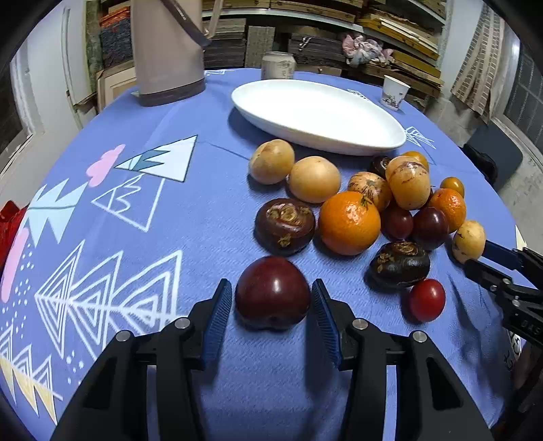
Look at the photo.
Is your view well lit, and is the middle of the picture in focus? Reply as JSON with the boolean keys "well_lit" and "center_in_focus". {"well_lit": true, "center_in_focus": true}
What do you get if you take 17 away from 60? It's 43.
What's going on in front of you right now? My black gripper fingers are at a dark red round fruit on a blue patterned tablecloth, with more fruit and an empty white oval dish behind it.
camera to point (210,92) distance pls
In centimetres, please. about 35.4 cm
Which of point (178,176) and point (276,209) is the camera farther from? point (178,176)
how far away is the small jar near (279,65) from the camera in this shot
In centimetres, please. about 29.6 cm
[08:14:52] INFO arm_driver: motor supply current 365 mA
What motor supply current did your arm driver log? It logged a motor supply current of 365 mA.
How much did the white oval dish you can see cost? I can't tell what the dish cost from a photo.
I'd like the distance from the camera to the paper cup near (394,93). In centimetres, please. about 37.1 cm
